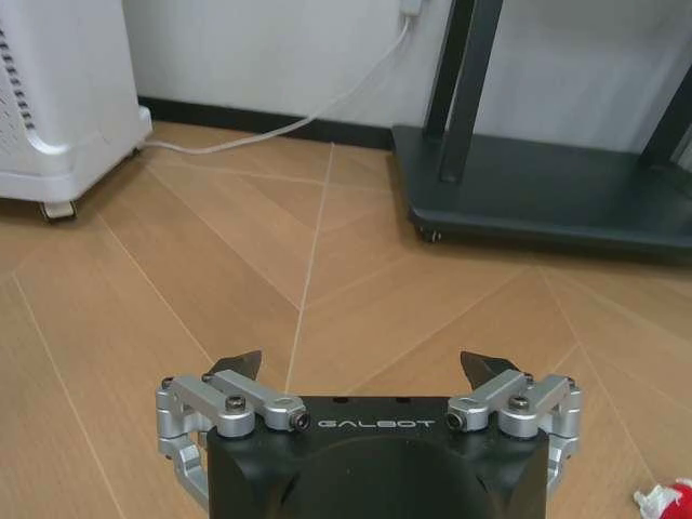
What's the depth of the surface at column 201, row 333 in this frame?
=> approximately 53.1 cm
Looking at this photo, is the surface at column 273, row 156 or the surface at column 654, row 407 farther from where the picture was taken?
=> the surface at column 273, row 156
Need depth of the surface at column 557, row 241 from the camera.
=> approximately 69.2 cm
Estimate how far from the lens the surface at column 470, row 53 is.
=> approximately 69.3 cm
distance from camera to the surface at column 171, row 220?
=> approximately 73.7 cm
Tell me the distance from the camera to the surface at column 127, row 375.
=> approximately 46.9 cm
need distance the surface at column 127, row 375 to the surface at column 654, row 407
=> approximately 62.4 cm
